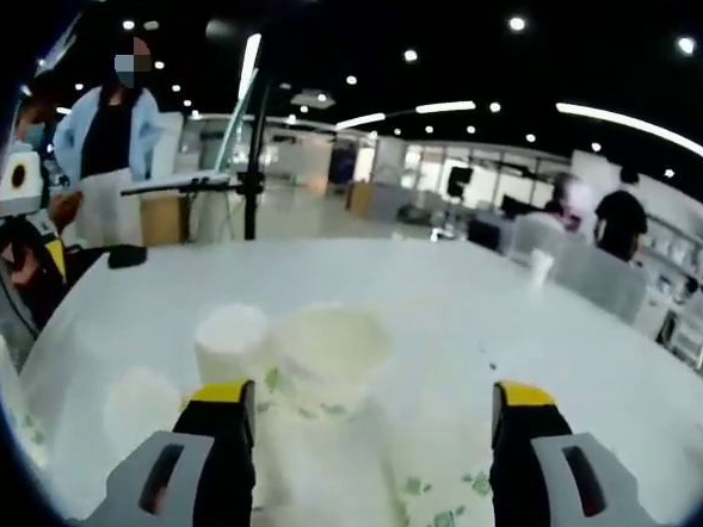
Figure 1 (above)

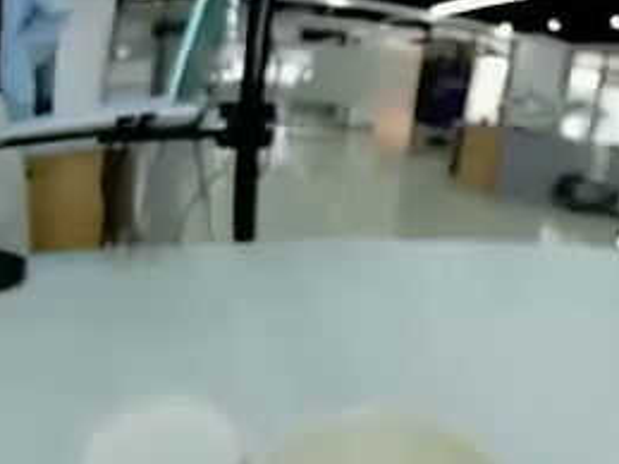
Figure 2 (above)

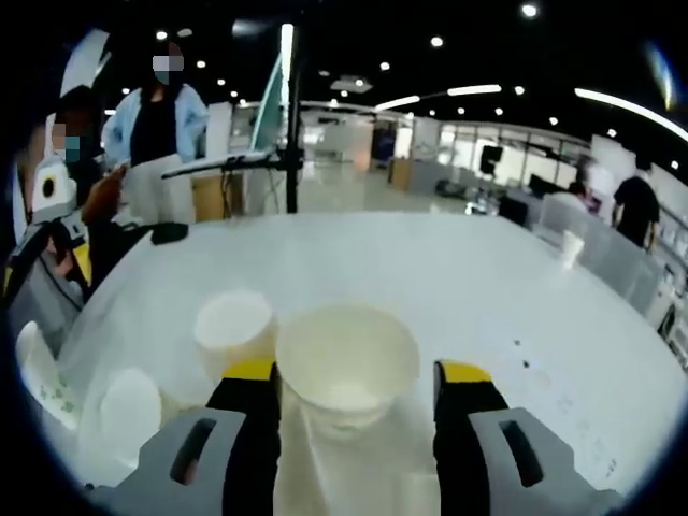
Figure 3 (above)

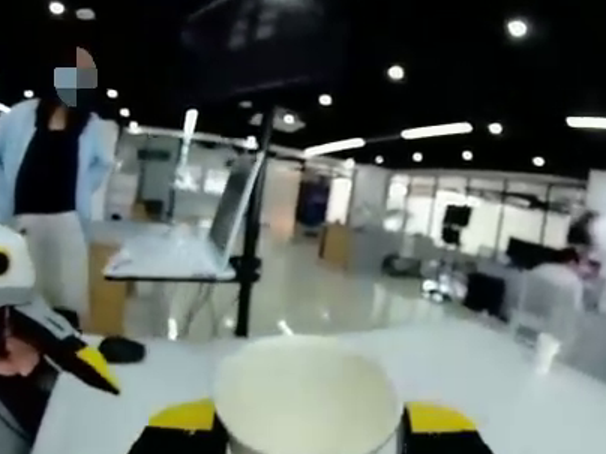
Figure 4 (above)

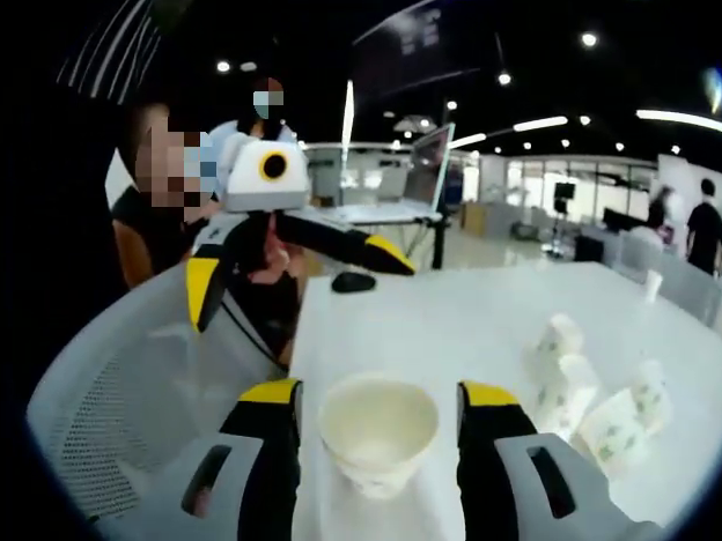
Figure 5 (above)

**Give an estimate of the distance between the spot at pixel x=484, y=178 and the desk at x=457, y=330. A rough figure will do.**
Straight line: 217 inches.

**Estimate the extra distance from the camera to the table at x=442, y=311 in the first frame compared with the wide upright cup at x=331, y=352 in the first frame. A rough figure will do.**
by 9 inches

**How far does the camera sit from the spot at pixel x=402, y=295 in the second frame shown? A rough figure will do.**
Roughly 18 inches from the viewpoint.

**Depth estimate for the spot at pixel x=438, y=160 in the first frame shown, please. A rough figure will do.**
Its depth is about 197 inches.

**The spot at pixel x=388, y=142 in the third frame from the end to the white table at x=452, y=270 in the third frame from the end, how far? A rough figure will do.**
They're about 211 inches apart.

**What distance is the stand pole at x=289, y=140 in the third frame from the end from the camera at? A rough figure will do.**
I'd estimate 22 inches.

